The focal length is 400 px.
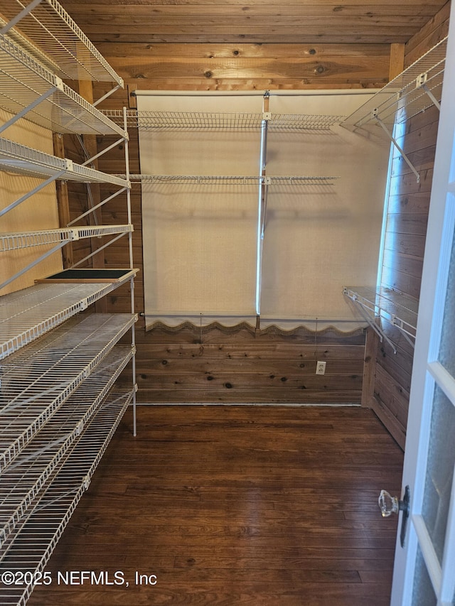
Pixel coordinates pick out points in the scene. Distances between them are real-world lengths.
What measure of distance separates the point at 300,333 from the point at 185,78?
70.8 inches

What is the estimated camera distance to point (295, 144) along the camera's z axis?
98.9 inches

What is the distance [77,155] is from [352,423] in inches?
96.5

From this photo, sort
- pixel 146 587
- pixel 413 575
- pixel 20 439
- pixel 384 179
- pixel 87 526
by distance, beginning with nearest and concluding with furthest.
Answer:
pixel 413 575
pixel 20 439
pixel 146 587
pixel 87 526
pixel 384 179

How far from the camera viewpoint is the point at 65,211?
2232mm

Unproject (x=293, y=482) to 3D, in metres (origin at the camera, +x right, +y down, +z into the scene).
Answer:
(0.34, 0.91, 2.03)

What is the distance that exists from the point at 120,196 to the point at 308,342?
63.4 inches

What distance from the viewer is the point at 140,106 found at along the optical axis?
8.02 ft

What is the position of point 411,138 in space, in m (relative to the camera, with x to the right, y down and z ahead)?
(1.04, -0.94, 2.27)

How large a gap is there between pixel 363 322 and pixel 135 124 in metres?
1.98

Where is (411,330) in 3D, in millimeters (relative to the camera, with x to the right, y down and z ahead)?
(977, 147, 2121)

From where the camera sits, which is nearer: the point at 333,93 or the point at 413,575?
the point at 413,575

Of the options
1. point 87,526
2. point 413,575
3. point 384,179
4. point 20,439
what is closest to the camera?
point 413,575

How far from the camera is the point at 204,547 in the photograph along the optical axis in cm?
164

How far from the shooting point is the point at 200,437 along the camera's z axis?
7.97 ft

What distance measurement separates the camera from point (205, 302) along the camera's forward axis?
8.93 ft

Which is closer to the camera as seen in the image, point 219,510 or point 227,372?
point 219,510

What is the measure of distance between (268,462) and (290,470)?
0.13 meters

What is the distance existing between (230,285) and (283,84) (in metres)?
1.30

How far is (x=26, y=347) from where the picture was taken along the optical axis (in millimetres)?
1812

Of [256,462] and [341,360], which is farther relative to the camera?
[341,360]

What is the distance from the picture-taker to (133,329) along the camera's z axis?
2.36 metres

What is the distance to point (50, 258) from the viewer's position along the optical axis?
2.08 metres
